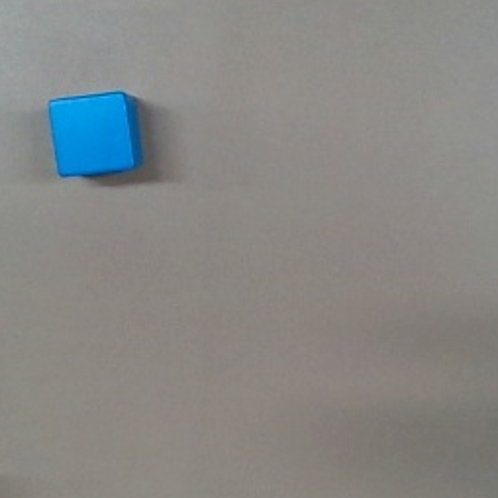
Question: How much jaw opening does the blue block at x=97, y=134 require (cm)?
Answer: 5.5 cm.

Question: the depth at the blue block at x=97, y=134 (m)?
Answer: 0.479 m.

